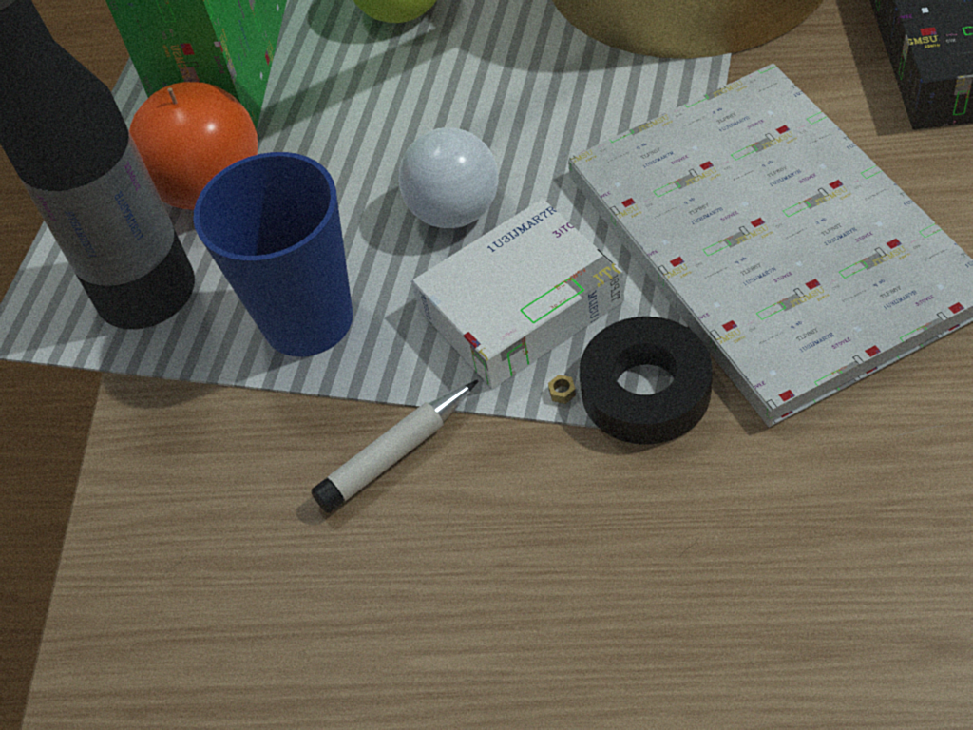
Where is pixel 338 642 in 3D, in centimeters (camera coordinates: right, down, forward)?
(-7.0, 13.2, 63.5)

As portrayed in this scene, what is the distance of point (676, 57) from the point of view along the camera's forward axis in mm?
837

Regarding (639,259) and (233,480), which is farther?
(639,259)

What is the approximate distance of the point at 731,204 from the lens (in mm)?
741

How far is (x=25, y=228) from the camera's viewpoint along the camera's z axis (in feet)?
6.444

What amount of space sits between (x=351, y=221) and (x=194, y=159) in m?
0.097

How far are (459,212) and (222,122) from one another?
14.8cm

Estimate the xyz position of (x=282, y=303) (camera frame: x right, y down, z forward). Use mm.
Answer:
(-105, -31, 687)

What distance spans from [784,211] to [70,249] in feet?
1.265

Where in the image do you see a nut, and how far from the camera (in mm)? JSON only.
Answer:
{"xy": [560, 383], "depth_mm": 700}

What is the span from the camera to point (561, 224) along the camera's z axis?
73.3 cm

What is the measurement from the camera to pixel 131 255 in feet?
2.347

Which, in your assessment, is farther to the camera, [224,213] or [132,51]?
[132,51]

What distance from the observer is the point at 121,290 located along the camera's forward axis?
0.732 m

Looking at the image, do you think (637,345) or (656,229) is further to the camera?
(656,229)

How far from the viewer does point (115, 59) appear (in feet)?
7.102

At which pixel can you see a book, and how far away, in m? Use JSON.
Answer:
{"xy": [777, 241], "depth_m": 0.722}

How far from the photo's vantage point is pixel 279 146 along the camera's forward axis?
0.834m

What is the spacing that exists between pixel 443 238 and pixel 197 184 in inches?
5.68
